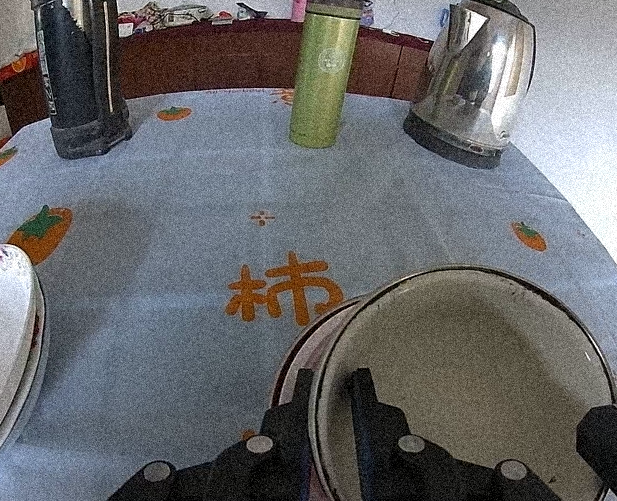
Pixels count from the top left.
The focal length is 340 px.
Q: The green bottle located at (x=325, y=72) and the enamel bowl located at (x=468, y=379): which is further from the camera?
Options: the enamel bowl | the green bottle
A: the green bottle
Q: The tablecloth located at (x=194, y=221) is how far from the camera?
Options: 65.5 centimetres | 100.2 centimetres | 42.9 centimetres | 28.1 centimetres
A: 28.1 centimetres
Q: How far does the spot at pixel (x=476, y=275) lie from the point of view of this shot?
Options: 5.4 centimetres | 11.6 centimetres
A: 11.6 centimetres
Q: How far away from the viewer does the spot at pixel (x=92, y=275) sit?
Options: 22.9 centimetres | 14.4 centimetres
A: 22.9 centimetres
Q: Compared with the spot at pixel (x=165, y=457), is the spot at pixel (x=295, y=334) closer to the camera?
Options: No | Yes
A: No
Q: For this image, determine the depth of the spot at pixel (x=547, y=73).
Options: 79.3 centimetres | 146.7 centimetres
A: 146.7 centimetres
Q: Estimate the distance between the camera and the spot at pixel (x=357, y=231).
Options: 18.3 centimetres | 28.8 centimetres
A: 28.8 centimetres
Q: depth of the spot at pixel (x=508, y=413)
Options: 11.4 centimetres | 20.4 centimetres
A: 11.4 centimetres
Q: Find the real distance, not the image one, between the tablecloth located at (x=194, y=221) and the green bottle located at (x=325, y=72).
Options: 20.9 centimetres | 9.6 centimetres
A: 20.9 centimetres
